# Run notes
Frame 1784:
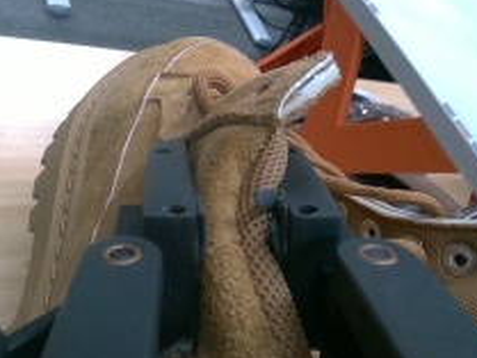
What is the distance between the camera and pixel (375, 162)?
approximately 30.8 centimeters
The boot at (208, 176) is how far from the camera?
approximately 10.2 centimeters
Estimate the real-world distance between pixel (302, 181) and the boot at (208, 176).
approximately 1.9 centimeters
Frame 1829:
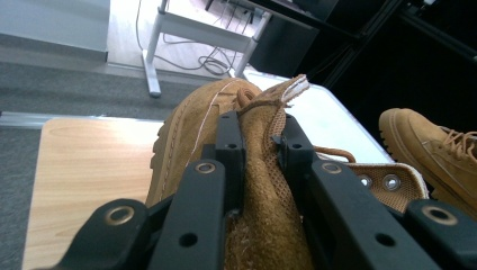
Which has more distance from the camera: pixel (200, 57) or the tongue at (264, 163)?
pixel (200, 57)
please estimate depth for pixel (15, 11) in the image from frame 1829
approximately 120.3 centimeters
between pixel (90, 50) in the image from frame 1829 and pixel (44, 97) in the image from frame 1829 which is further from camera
pixel (90, 50) in the image from frame 1829
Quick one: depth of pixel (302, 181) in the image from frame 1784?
approximately 9.8 centimeters
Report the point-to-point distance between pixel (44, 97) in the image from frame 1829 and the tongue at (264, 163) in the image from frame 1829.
approximately 144.9 centimeters
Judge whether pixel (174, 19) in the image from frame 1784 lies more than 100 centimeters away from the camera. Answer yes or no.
yes
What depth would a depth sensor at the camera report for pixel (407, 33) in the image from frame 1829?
approximately 129.7 centimeters
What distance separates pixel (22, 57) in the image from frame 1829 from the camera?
approximately 127.1 centimeters
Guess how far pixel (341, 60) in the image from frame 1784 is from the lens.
approximately 32.7 centimeters
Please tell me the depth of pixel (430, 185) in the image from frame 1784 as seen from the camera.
approximately 47.3 centimeters
